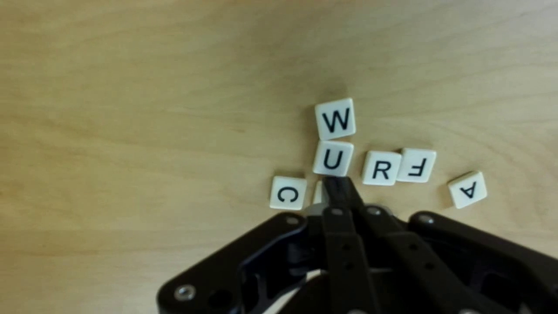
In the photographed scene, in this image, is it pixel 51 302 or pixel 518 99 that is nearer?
pixel 518 99

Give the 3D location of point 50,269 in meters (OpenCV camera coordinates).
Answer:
(-0.136, 0.065, 0.189)

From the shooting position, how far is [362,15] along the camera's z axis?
14.3 centimetres

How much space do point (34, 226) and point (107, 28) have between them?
118mm

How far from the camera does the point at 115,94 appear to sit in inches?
5.88

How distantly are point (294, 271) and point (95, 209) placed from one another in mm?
118

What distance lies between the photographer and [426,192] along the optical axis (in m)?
0.186

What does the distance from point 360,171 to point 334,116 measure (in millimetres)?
38

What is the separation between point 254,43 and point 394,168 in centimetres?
9.8

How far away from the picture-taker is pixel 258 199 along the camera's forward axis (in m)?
0.179

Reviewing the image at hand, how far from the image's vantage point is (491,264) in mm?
101

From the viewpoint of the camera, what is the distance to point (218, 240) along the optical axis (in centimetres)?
18.9

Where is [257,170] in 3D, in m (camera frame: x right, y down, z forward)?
(-0.012, 0.006, 0.171)

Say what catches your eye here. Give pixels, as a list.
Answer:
- mostly covered tile (318,192)

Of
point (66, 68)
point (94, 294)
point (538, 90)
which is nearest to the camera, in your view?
point (66, 68)

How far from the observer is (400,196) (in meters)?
0.186

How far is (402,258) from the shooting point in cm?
9.3

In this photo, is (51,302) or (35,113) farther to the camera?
(51,302)
